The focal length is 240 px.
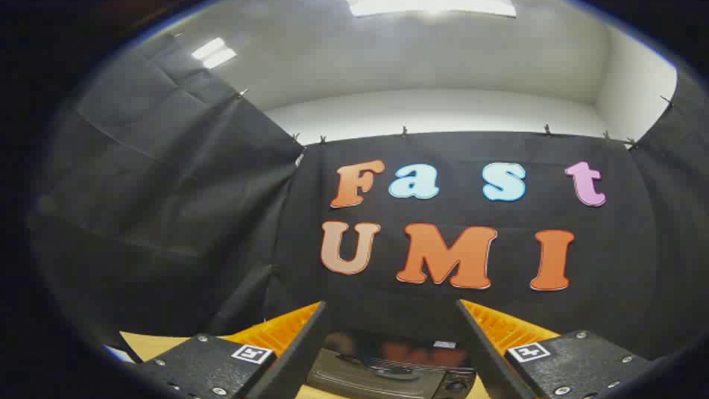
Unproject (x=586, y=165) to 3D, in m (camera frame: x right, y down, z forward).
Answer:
(0.936, -0.190, 0.627)

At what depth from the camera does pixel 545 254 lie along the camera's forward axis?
1.978 ft

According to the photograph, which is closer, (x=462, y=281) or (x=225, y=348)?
(x=225, y=348)

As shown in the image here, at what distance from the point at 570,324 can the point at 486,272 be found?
0.419m

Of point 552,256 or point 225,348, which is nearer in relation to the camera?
point 225,348

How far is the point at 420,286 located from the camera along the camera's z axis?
0.766 meters

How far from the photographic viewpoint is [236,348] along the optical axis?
7.0 cm

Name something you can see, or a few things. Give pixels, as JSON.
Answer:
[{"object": "dark toaster oven", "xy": [391, 378]}]

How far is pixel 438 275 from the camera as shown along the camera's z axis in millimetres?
750

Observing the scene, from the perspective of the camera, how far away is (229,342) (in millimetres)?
74

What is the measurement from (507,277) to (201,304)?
4.196ft

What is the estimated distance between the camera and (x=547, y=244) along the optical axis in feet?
2.011

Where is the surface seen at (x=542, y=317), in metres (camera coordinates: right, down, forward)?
(0.604, 0.447, 0.512)

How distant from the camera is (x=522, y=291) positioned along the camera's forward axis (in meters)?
0.590

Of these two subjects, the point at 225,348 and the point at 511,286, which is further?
the point at 511,286

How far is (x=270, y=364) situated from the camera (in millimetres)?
67

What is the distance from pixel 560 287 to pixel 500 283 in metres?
0.234

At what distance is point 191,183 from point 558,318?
1.535 metres
